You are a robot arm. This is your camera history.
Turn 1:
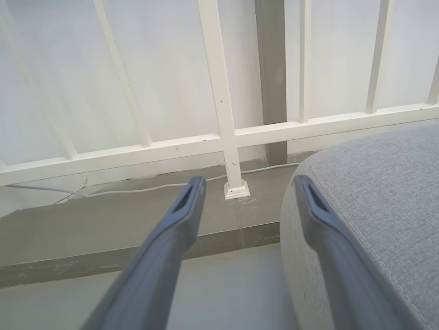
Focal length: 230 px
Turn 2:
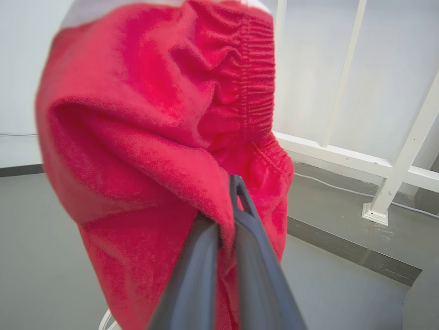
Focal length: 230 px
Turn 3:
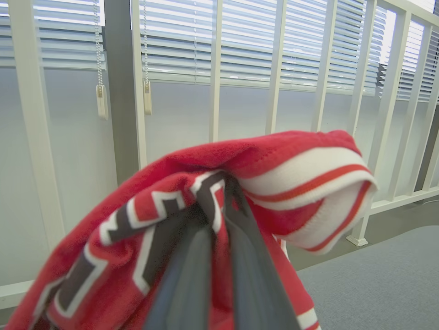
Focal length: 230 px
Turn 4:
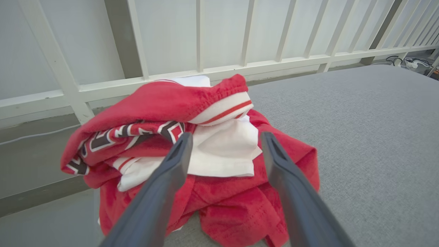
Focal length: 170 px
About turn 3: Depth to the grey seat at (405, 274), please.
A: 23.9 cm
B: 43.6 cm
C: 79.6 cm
B
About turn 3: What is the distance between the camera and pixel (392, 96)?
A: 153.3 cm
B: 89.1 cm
B
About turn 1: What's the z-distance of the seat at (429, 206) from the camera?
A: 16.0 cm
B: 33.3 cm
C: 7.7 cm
A
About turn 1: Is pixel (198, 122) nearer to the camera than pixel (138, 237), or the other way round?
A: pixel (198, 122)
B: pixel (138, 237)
B
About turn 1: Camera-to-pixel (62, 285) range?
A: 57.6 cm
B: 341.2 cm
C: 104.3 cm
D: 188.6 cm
A
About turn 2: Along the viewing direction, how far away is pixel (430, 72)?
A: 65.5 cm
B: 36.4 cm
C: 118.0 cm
A
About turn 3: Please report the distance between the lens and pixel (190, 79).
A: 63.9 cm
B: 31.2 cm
A
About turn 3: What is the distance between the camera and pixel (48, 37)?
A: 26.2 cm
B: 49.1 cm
B
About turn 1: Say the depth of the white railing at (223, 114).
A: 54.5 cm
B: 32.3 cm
A
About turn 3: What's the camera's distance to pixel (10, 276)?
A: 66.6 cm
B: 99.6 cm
A
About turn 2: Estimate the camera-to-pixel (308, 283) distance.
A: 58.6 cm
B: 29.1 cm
A
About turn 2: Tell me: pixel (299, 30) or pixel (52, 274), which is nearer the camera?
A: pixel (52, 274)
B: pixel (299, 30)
A
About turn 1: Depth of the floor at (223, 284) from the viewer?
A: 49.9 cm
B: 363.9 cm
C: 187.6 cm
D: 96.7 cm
A
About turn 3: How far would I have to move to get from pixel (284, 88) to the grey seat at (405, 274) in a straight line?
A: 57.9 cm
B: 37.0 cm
A
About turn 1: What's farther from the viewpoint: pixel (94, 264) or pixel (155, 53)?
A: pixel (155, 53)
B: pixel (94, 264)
A
